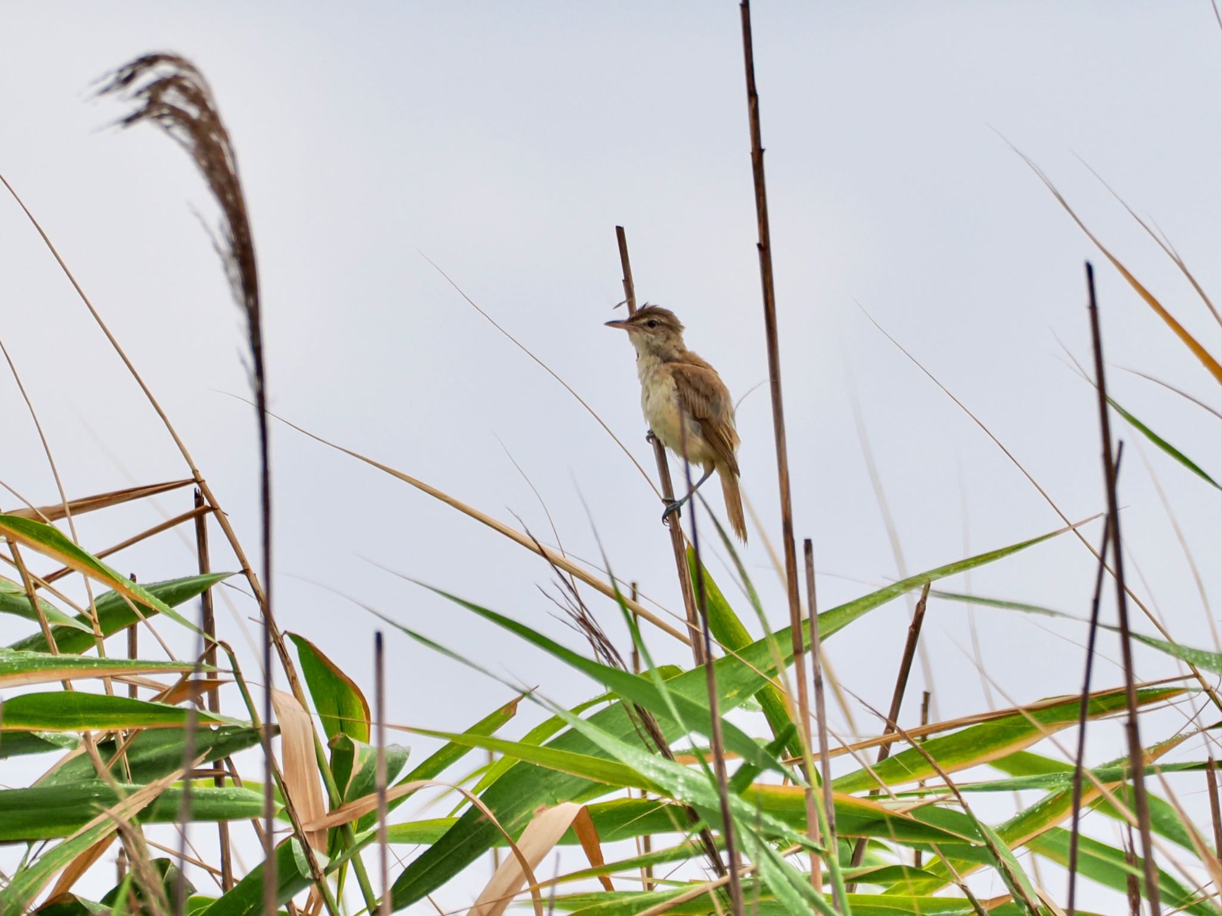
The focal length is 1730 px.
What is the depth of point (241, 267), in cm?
78.7
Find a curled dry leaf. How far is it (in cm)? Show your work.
Pixel: (301, 766)
Edge pixels: (281, 690), (319, 851)
Size in the image = √((319 − 281)² + (851 − 690)²) = 165 px
Physical size ≈ 9.8 cm
Distance from the camera = focal length × physical size / size in the image = 1730 × 9.8 / 165 = 102.8 cm
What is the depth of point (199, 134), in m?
0.792
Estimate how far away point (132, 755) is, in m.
1.110
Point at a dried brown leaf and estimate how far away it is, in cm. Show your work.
Pixel: (99, 501)
Edge pixels: (9, 513), (194, 481)
Size in the image = √((194 − 9)² + (513 − 481)²) = 188 px
Physical size ≈ 12.7 cm
Distance from the camera = focal length × physical size / size in the image = 1730 × 12.7 / 188 = 116.9 cm
